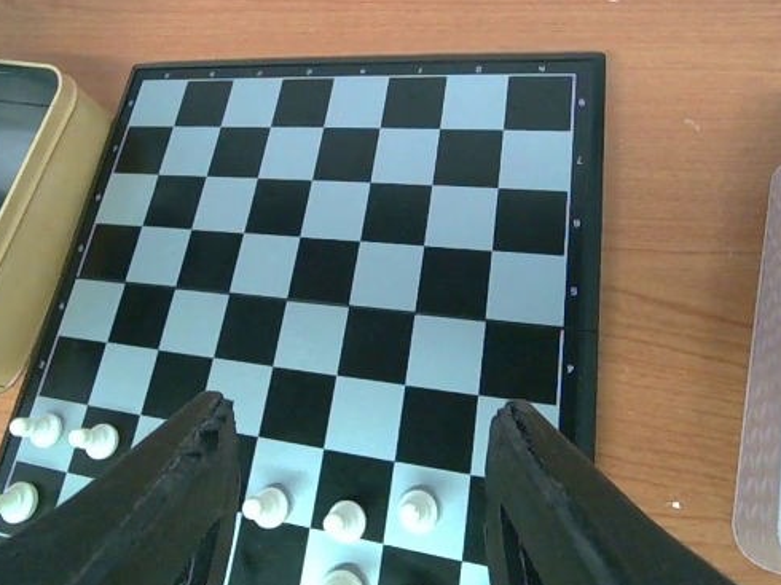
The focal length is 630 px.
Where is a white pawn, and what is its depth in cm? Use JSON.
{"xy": [43, 429], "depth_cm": 30.1}
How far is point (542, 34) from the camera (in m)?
0.343
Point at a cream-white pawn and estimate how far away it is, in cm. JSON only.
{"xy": [15, 504], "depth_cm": 28.7}
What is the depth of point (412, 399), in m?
0.269
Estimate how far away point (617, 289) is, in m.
0.280
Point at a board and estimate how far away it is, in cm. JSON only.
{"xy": [351, 246], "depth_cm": 30.5}
